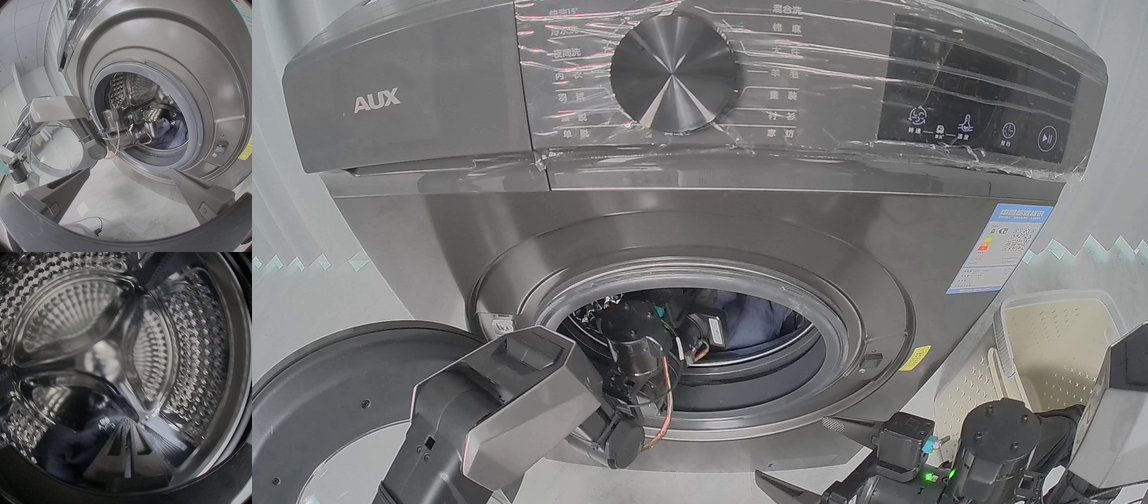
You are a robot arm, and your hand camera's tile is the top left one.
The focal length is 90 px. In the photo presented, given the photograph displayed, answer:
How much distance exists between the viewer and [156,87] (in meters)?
0.377

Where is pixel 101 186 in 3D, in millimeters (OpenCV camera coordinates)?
(-189, 471, 568)

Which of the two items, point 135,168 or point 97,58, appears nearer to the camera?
point 97,58

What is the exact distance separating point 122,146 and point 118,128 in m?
0.057

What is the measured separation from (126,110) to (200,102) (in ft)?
1.526

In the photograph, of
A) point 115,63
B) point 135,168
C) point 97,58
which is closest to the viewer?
point 115,63

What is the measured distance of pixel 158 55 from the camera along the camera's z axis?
85 millimetres

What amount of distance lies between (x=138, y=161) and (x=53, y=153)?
40.7 centimetres

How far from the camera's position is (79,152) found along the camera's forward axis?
362mm

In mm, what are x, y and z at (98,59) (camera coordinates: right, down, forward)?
(-60, -141, 149)

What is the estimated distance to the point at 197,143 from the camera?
112mm

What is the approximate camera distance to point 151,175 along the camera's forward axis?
294mm

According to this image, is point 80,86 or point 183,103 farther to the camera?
point 80,86

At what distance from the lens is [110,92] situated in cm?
27.1

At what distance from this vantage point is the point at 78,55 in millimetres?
159

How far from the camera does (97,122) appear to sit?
0.325m

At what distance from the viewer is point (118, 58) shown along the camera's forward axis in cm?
12.0

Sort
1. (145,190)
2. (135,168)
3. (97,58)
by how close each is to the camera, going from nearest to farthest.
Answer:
(97,58), (135,168), (145,190)

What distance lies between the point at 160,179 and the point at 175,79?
31.5cm

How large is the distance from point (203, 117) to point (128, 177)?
2.072ft

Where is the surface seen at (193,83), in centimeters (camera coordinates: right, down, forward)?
(8.1, -5.2, 7.8)

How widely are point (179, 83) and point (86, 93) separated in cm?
27.6
